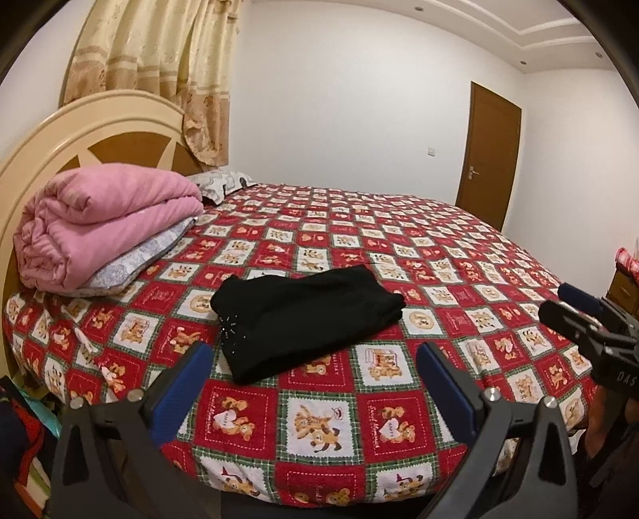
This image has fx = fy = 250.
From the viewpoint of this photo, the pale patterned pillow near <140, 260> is 17 in away.
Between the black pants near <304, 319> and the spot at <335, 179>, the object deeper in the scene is the spot at <335, 179>.
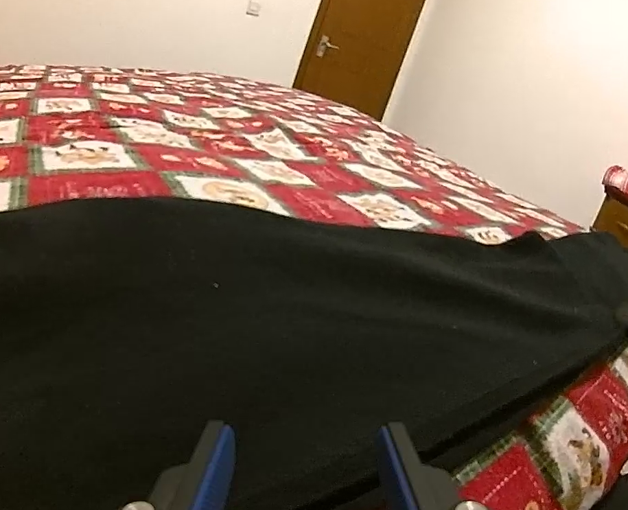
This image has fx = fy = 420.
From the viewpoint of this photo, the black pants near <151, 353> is 5 in away.
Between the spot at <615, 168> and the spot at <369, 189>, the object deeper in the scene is the spot at <615, 168>.
